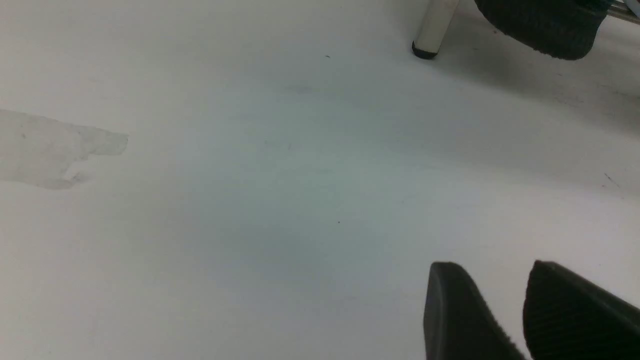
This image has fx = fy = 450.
How far off is the shelf leg at (x=434, y=28) from whoever took this picture? I need it in mm.
About 360 millimeters.
Say whether the point at (x=187, y=99) sits closer to the lens than the point at (x=270, y=251) does. (yes/no)
No.
Camera-to-point at (x=311, y=78) range? I need it in mm.
About 332 millimeters.
how far is it the point at (x=370, y=87) to the shelf leg at (x=434, y=28)
I need it in mm.
About 76 millimeters.
If I drew a straight line from the point at (x=534, y=43) to the point at (x=311, y=78), how long would it be? I need it in mm.
About 149 millimeters.
Is the distance from the camera to the point at (x=332, y=167) greater than the distance to the point at (x=307, y=327)? (yes/no)
Yes.
So how much further back is the point at (x=370, y=87) than the point at (x=534, y=43), then? I need it in mm.
About 58 millimeters.
Estimate, in the real 3D scene, the distance from the point at (x=332, y=167) to the point at (x=307, y=327). I need it in mm.
About 105 millimeters.
